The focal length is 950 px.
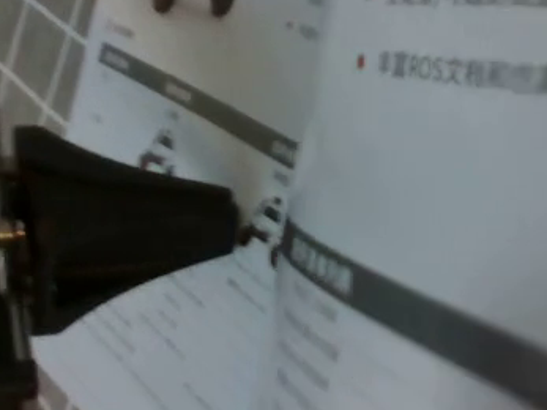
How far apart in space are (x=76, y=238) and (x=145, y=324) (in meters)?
0.094

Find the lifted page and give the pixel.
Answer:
(506, 161)

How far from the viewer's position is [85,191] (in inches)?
11.17

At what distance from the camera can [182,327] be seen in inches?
13.71

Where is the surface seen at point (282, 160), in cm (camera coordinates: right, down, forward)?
(0.3, -1.5, 31.1)

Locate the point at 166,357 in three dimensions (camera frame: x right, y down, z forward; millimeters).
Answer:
(-40, 57, 355)

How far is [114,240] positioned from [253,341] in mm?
61

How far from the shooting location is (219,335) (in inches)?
13.04

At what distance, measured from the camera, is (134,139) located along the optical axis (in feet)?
1.246

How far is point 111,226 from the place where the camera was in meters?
0.286

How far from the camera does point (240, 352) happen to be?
32.2 cm

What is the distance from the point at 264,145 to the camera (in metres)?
0.319

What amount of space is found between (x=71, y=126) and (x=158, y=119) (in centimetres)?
7.1

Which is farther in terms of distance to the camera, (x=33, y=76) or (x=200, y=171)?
(x=33, y=76)

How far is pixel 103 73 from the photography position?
40.2cm

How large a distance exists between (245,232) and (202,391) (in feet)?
0.202
